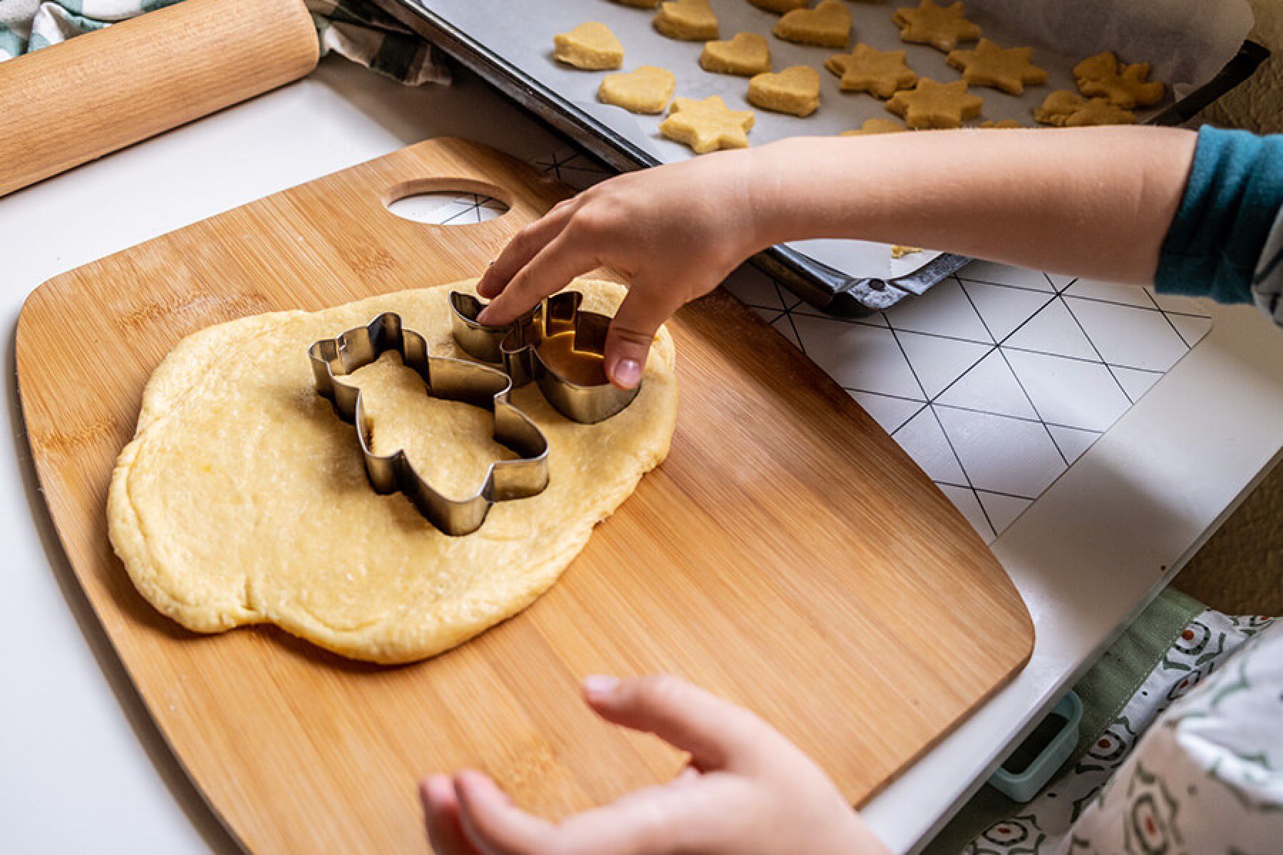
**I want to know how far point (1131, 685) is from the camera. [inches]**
22.6 in

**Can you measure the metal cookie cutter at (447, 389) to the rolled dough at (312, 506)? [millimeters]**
71 mm

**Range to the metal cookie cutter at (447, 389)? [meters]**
0.557 m

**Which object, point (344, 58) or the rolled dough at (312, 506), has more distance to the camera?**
point (344, 58)

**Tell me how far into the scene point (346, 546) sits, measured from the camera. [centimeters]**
51.2 cm

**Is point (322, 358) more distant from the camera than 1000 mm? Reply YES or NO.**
NO

